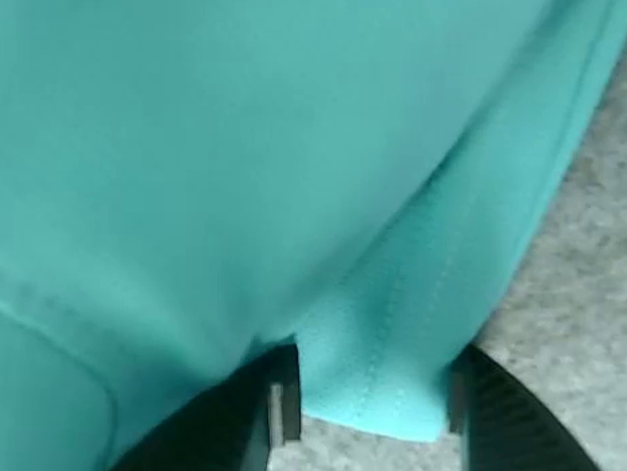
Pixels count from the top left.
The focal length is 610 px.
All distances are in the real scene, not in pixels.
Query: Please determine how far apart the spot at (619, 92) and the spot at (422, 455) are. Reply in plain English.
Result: The actual distance between the spot at (619, 92) and the spot at (422, 455) is close to 8 centimetres.
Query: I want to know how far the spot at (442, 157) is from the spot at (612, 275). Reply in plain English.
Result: From the spot at (442, 157) to the spot at (612, 275) it is 4 centimetres.
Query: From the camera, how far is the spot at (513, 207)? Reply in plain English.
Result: The spot at (513, 207) appears at a camera distance of 10 centimetres.
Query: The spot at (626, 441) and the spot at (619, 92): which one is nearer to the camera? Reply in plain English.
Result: The spot at (626, 441) and the spot at (619, 92) differ in depth, and the closer of them is the spot at (619, 92).
